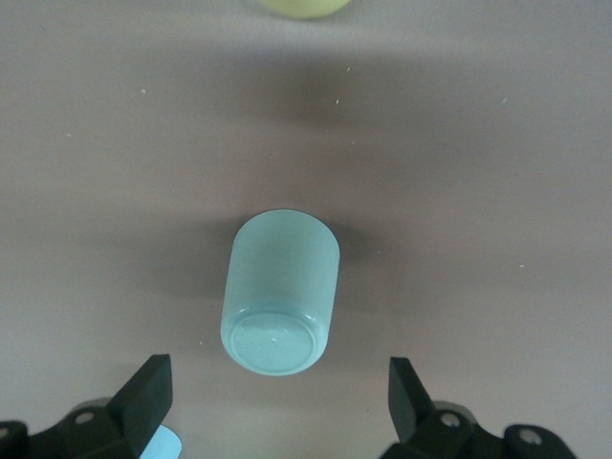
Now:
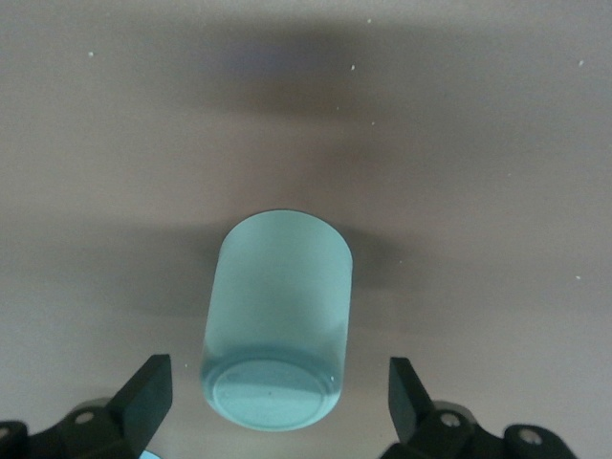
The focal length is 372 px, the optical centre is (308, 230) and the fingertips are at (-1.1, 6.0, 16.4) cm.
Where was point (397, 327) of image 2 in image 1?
[379, 308]
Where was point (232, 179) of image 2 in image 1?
[244, 184]
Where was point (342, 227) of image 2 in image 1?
[333, 224]
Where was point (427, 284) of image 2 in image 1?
[404, 271]
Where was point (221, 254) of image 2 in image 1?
[234, 245]
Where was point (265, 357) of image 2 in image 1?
[271, 311]
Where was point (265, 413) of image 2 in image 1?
[270, 359]
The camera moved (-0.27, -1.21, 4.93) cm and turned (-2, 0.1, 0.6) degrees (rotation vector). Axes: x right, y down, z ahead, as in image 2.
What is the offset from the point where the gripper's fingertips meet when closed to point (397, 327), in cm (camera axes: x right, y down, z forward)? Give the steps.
Match in image 1: (379, 308)
Lens distortion: small
Without the rotation = (379, 308) rotated by (2, -0.1, -0.6) degrees = (379, 294)
Shift in y = 294 − 327 = -33 px
Pixels from centre = 294 − 230 = 64 px
Depth = (focal length × move down − pixels from centre × move ahead) ÷ shift = (372 × (-1.21) − 64 × 4.93) ÷ (-33) = (-450.12 − 315.52) ÷ (-33) = -765.64 ÷ (-33) = 23.2 cm
Right of the camera = (x − centre x) × depth ÷ focal length = (397 − 308) × 23.2 ÷ 372 = 5.6 cm
Down from the camera = (y − centre y) × depth ÷ focal length = (327 − 230) × 23.2 ÷ 372 = 6.0 cm
From the fingertips = (right, down, depth) − fingertips = (5.6, 6.0, 23.2) − (-1.1, 6.0, 16.4) = (6.7, 0.0, 6.8) cm
Is that point where the fingertips would close? no
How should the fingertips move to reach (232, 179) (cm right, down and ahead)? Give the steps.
Match in image 1: (244, 184)
Lens distortion: small, but there's too little parallax to triangulate reliably
Estimated depth ≈ 18.4 cm
Right of the camera = (x − centre x) × depth ÷ focal length = (232 − 308) × 18.4 ÷ 372 = -3.8 cm
Down from the camera = (y − centre y) × depth ÷ focal length = (179 − 230) × 18.4 ÷ 372 = -2.5 cm
From the fingertips = (right, down, depth) − fingertips = (-3.8, -2.5, 18.4) − (-1.1, 6.0, 16.4) = (-2.7, -8.5, 2.0) cm
Is that point where the fingertips would close? no
